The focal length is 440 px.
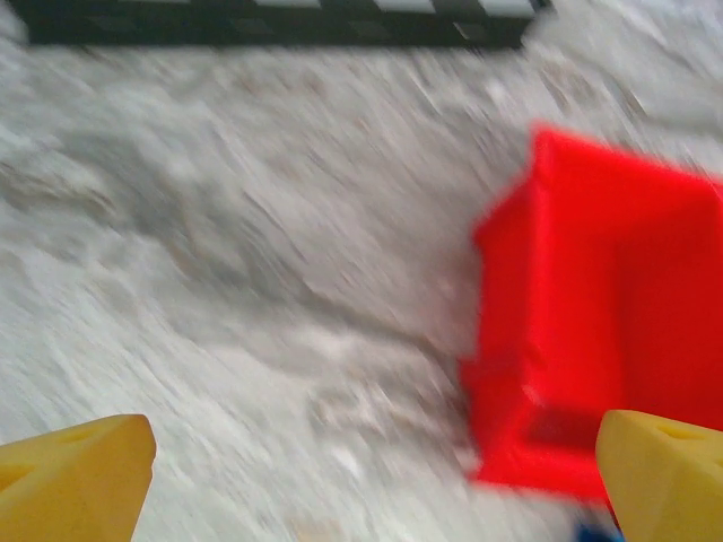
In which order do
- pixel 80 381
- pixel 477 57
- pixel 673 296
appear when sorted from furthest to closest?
pixel 477 57, pixel 673 296, pixel 80 381

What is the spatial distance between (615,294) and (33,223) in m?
0.356

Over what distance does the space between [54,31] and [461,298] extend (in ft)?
0.974

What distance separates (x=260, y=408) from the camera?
0.231 m

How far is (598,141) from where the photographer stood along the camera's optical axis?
345 mm

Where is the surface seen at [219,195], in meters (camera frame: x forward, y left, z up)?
(0.266, 0.088, 0.046)

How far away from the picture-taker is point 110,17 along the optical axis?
262mm

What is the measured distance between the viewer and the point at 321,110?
302 mm

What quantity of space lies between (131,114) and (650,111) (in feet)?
1.306

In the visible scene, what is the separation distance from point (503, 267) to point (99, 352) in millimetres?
219

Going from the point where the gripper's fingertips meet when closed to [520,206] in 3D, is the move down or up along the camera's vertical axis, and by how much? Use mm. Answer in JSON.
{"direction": "up", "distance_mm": 70}

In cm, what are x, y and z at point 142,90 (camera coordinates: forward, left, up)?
(27.9, 14.3, 11.5)

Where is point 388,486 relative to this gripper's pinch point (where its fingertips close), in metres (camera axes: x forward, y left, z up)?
(0.137, -0.010, -0.077)

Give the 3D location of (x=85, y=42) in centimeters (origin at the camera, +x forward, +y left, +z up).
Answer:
(27.6, 17.7, 14.5)

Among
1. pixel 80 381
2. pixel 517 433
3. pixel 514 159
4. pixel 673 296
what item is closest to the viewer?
pixel 517 433

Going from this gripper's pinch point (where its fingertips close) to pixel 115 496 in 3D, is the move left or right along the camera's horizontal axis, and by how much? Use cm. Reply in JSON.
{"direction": "left", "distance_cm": 4.8}

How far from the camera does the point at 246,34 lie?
0.959 feet

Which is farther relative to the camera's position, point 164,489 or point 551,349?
point 551,349

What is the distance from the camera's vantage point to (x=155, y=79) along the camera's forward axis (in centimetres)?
28.4

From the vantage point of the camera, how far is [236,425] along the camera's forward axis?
22.6 cm

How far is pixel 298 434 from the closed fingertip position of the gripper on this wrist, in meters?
0.151

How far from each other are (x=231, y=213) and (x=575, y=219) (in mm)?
219

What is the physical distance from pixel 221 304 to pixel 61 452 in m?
0.175

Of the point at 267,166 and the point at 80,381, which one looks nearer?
the point at 80,381

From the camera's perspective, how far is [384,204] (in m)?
0.287

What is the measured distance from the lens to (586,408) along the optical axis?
0.265 meters

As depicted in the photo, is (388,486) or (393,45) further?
(393,45)
